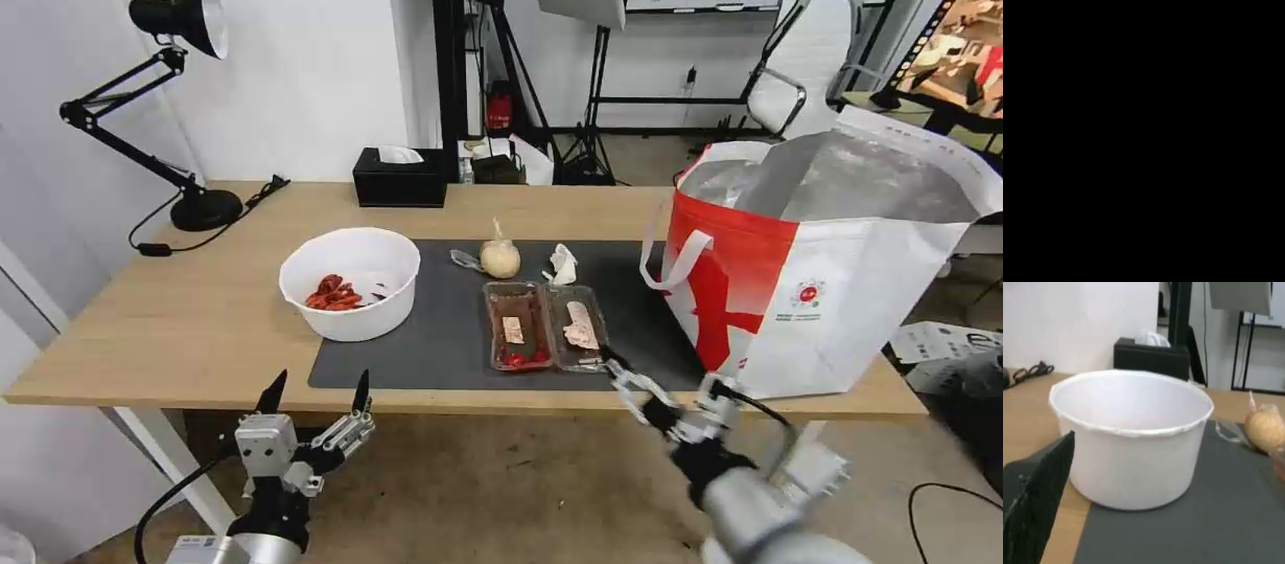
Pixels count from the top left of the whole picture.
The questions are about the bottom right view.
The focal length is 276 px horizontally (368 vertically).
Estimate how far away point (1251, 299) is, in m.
1.788
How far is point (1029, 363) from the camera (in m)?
0.842
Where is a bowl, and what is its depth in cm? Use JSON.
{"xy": [1131, 437], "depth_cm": 29.4}
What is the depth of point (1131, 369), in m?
0.718
